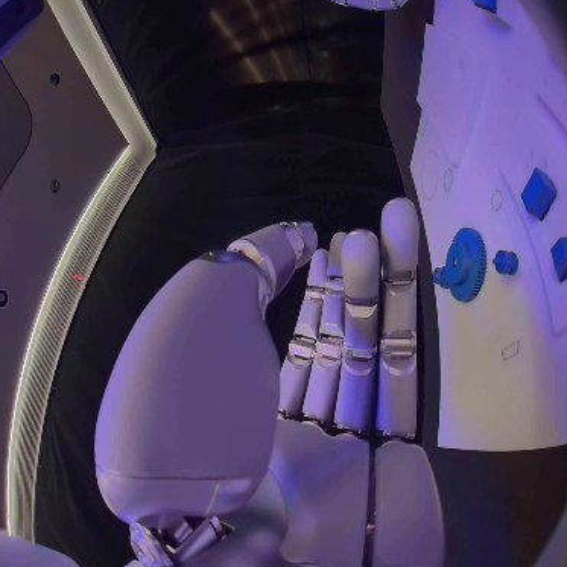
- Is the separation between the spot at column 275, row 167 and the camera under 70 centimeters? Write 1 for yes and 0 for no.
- 0
